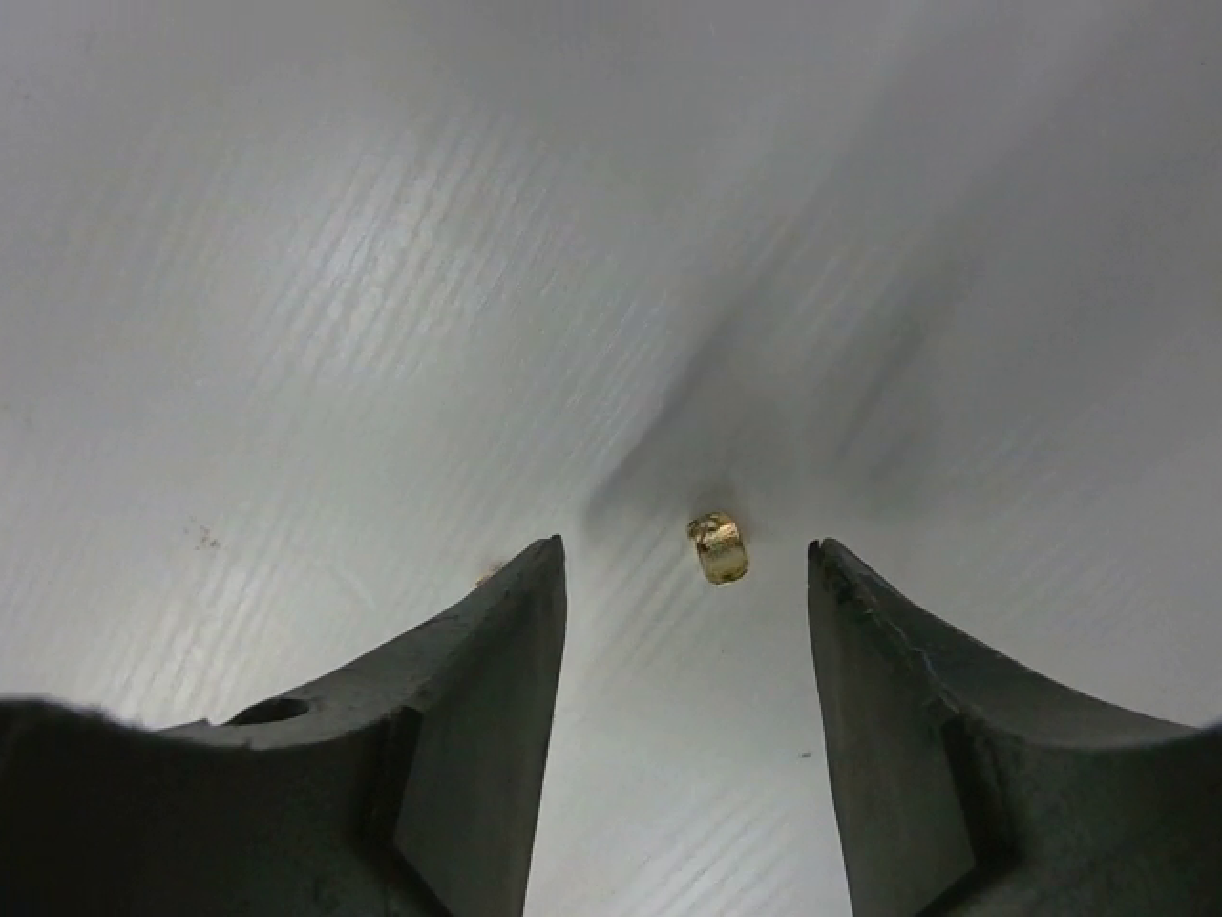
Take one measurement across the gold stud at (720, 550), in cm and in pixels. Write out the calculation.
Real size ≈ 1.5 cm
Edges: (705, 514), (734, 581)
Size in pixels = sqrt((734 - 705)^2 + (581 - 514)^2) = 73 px
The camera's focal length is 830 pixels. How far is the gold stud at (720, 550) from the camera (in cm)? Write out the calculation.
Distance from the camera = focal length * real size / size in pixels = 830 * 1.5 / 73 = 17.1 cm
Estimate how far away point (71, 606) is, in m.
0.178
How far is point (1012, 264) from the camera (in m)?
0.140
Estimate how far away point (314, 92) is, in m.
0.135
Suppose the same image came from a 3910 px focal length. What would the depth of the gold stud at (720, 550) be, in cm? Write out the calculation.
Distance from the camera = focal length * real size / size in pixels = 3910 * 1.5 / 73 = 80.3 cm
